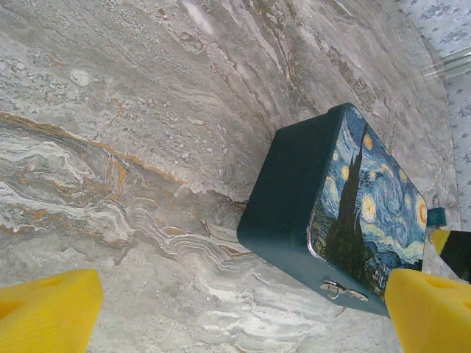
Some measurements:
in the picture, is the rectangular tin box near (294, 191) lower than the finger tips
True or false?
false
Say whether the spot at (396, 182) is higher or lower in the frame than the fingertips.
higher
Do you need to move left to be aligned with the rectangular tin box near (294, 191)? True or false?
false
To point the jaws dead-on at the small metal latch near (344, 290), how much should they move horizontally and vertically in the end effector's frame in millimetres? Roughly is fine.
82 to the right, then 104 down
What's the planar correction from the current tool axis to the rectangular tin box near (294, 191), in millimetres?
39 to the right, then 27 down
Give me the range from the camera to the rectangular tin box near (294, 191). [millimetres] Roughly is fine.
203
